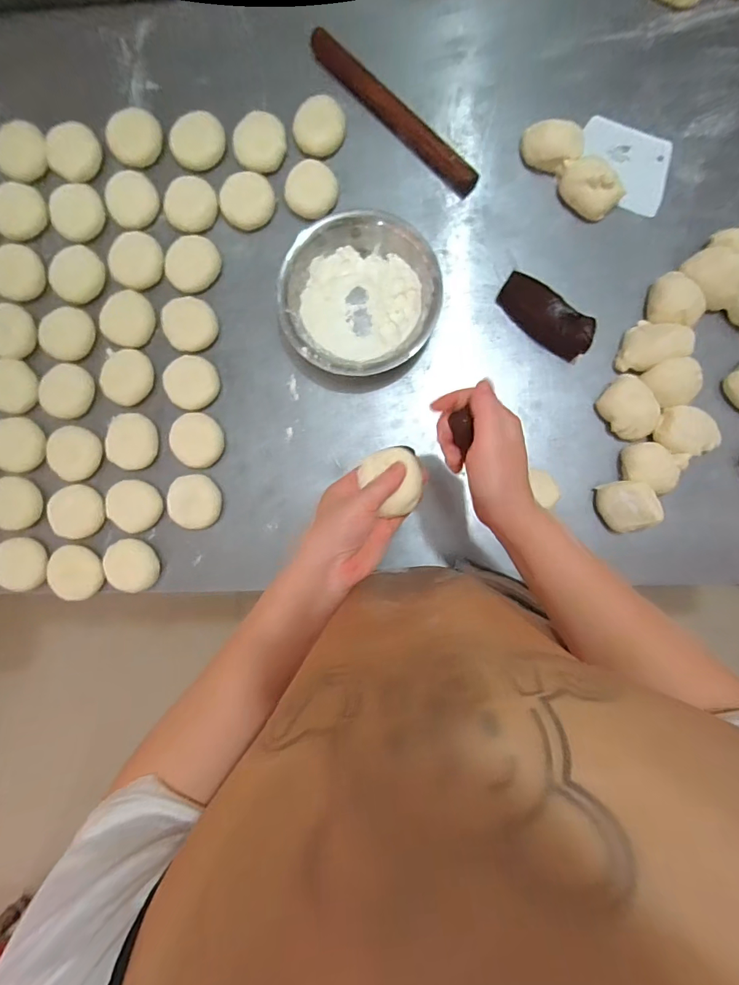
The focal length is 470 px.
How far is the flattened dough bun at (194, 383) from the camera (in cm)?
59.5
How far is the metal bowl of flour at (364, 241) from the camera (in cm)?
57.2
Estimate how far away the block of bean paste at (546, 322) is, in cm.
57.5
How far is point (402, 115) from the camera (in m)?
0.57
